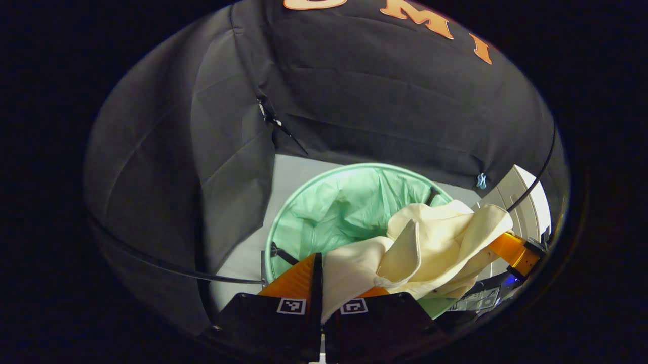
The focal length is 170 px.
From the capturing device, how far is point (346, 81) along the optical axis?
63.9 centimetres

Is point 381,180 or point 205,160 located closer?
point 381,180

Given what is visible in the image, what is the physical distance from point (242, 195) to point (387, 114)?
0.881 metres

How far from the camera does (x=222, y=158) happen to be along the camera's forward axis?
613mm

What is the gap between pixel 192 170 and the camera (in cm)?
47.7

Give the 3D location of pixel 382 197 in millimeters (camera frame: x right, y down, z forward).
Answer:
(154, 39, 400)

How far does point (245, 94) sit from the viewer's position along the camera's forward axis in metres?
0.653

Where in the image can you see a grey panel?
[526,202]

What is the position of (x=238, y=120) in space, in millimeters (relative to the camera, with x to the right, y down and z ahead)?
(-416, -360, 663)

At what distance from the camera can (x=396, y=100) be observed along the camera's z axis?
2.198ft

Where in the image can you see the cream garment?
[431, 248]

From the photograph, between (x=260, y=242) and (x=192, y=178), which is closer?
(x=192, y=178)

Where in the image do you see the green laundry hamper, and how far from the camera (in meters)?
[324, 212], 0.368 meters

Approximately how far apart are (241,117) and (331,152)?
0.605 m

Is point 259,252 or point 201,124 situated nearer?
point 201,124

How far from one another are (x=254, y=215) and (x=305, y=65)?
0.892 m

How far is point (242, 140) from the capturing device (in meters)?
0.705

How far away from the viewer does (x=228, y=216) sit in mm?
635

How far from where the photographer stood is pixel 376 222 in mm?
442

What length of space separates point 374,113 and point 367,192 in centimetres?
60.9
